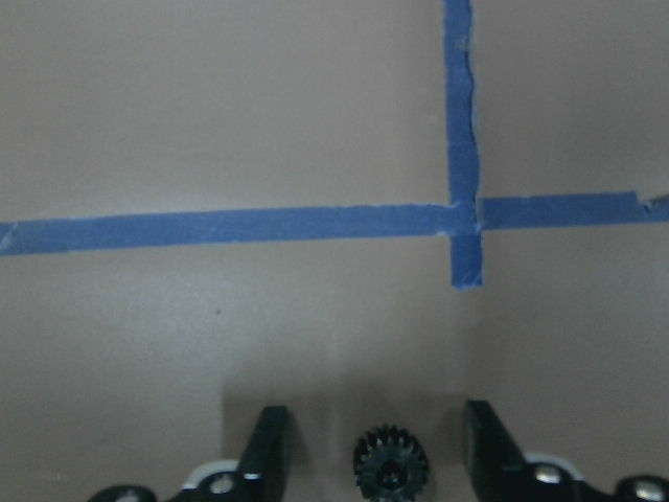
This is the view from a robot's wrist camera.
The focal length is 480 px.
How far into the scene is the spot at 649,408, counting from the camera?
about 15.4 cm
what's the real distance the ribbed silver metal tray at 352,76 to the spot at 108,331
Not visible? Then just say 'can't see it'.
can't see it
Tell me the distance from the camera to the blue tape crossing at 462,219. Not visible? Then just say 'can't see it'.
about 15.0 cm
